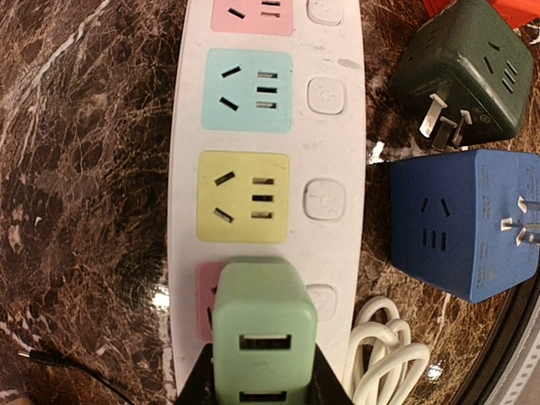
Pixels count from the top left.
the black adapter at column 464, row 72 vertical alignment error from the tool axis, hand camera ... 99 millimetres up
the mint green plug at column 265, row 312 vertical alignment error from the tool axis, hand camera ... 39 millimetres up
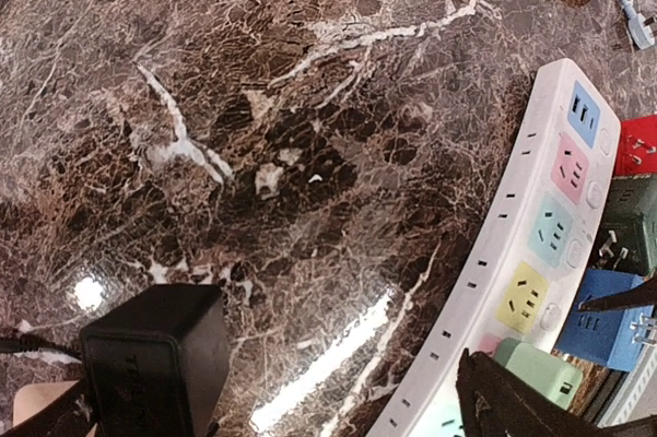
the long white plastic power strip at column 567, row 111 vertical alignment error from the tool axis, hand camera ... 52 millimetres up
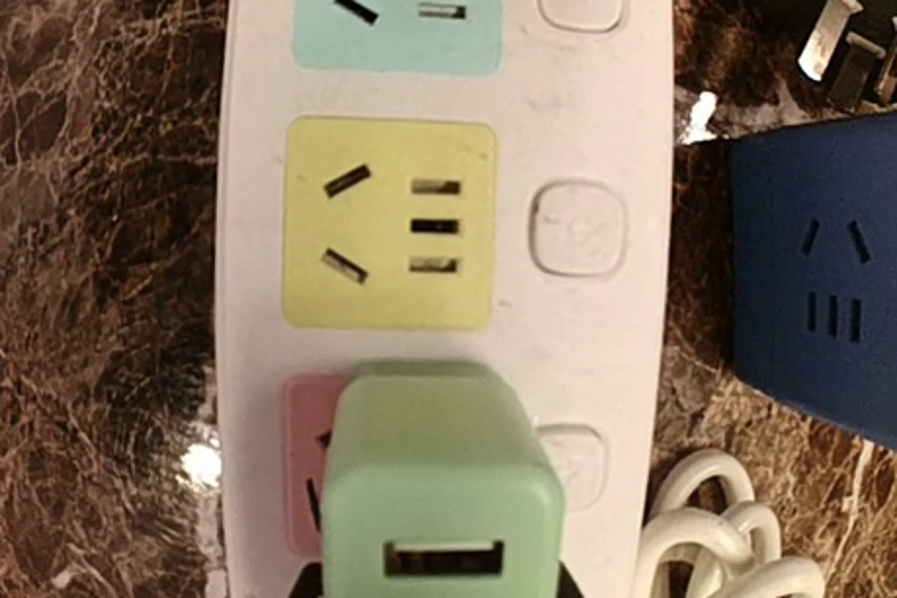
the long white plastic power strip at column 575, row 100 vertical alignment error from the tool axis, hand camera ... 64 millimetres up
